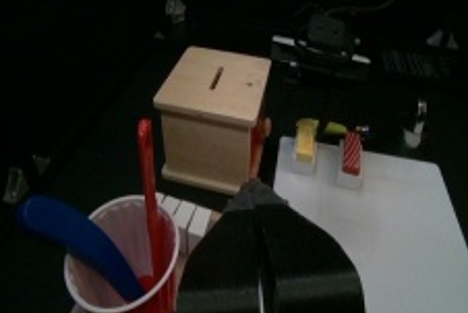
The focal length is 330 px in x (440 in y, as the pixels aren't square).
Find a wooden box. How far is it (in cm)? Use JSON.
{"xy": [216, 127], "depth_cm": 46.1}
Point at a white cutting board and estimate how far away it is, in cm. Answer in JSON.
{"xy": [402, 233], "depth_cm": 45.3}
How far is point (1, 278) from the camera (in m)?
0.402
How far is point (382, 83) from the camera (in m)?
0.735
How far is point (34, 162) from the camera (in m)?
0.489
